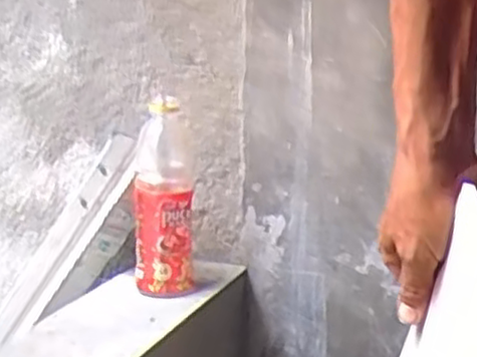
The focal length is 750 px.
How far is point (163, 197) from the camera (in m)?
0.719
